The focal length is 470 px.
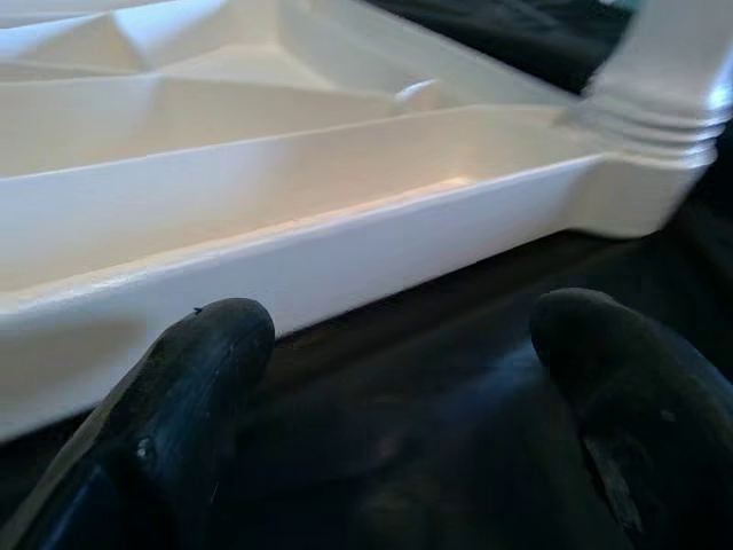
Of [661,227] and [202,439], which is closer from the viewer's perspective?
[202,439]

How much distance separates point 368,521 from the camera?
110 millimetres

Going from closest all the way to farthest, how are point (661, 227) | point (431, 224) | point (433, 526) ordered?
point (433, 526)
point (431, 224)
point (661, 227)

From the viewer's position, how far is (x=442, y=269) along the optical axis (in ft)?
0.58

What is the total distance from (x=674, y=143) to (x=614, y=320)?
14.9 cm

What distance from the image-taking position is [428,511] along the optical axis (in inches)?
4.44

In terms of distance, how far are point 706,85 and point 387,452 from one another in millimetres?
175

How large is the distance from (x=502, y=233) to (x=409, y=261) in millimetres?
47

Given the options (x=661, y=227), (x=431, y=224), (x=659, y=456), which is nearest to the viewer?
(x=659, y=456)

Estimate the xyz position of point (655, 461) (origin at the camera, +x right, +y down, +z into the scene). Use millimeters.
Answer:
(40, 27, 64)

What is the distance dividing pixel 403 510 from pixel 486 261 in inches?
4.34

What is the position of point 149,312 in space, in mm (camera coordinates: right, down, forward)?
(-50, 10, 106)

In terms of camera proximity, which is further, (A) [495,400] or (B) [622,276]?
(B) [622,276]

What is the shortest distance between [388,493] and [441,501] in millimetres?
13

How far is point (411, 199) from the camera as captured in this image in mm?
140

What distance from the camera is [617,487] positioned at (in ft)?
0.23

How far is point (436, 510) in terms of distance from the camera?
113 millimetres

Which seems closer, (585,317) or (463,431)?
(585,317)

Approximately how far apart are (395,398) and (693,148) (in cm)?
16.0

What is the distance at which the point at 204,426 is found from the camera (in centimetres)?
6.6

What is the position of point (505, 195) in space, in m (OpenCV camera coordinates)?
(0.049, -0.026, 0.166)

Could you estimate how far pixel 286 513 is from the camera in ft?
0.36

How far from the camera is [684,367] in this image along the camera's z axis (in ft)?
0.21
